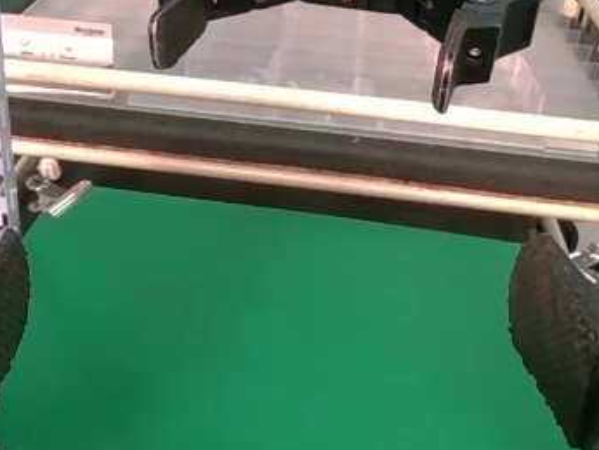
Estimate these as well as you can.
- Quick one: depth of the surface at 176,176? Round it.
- It's 1.00 meters away.
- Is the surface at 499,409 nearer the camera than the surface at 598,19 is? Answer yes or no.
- Yes
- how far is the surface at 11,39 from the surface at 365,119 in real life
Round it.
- About 0.51 meters, straight-line.
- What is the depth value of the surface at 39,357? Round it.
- About 0.61 meters from the camera.
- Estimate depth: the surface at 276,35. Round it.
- Maybe 1.23 meters.
